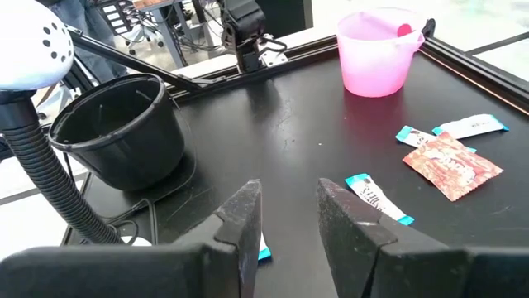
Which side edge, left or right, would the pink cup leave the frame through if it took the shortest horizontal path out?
Right
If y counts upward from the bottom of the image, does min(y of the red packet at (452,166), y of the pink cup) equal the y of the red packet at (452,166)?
Yes
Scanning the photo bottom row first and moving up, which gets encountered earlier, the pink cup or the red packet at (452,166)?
The red packet
